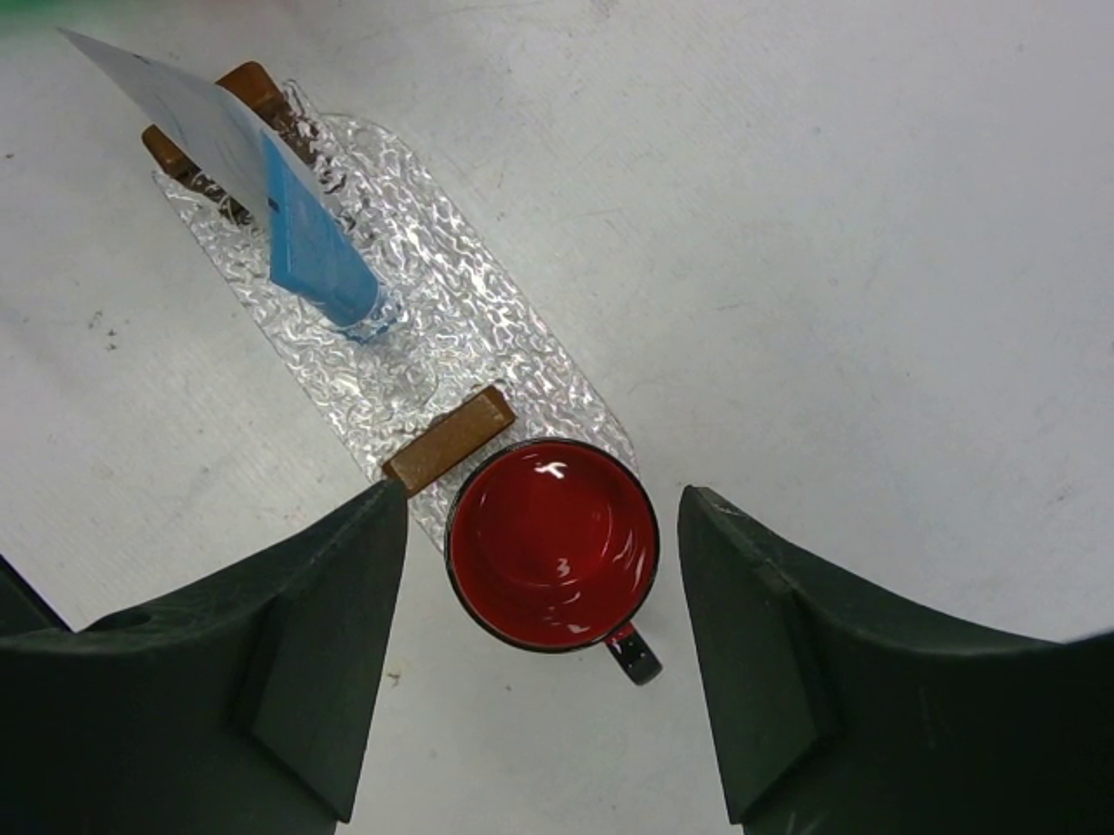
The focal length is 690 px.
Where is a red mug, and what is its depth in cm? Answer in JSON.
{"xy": [550, 534], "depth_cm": 35.7}
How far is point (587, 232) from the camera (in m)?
0.38
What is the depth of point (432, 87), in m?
0.37
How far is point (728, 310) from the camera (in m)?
0.38
